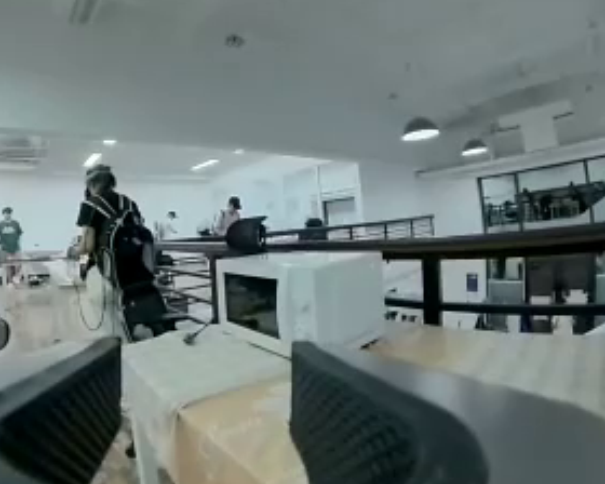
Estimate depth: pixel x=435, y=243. about 1.145 metres
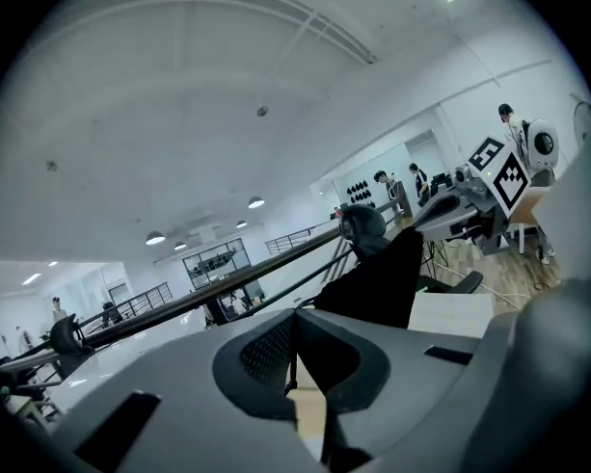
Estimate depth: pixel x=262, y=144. about 3.070 metres
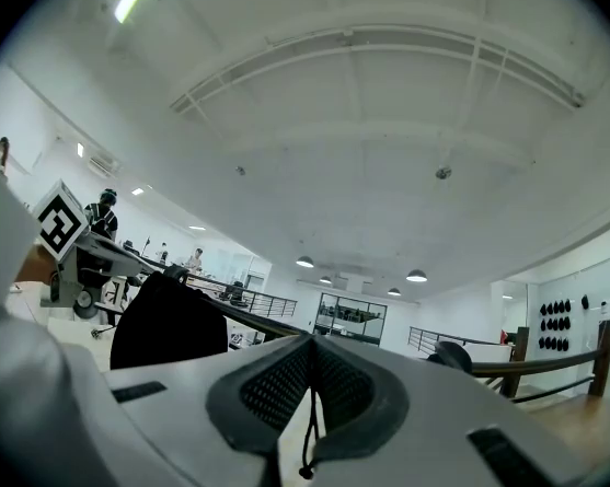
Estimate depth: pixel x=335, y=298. about 6.916 metres
